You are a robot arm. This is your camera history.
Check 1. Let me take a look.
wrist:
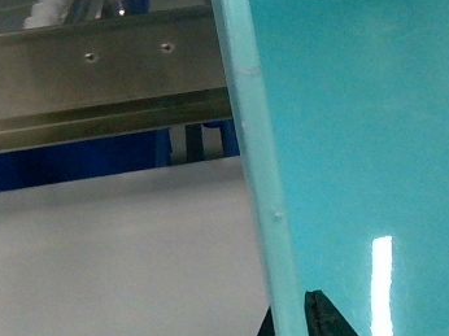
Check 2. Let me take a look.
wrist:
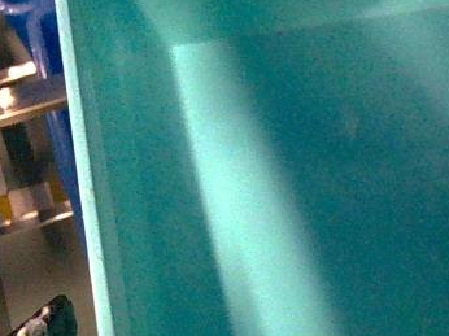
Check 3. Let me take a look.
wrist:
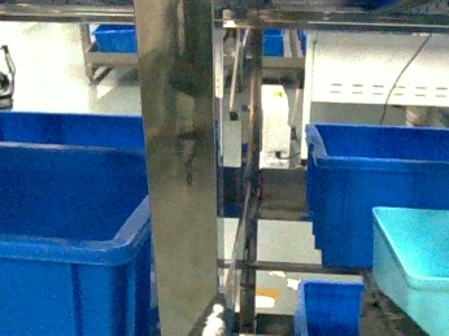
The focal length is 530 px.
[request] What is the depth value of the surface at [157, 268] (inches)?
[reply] 12.0 inches
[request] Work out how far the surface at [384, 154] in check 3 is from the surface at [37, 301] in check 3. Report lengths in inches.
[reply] 30.9 inches
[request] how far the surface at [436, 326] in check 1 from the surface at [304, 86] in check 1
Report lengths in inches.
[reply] 3.6 inches
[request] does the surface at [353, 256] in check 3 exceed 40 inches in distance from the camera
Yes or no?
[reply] No
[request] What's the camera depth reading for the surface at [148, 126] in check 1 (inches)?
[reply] 18.3 inches
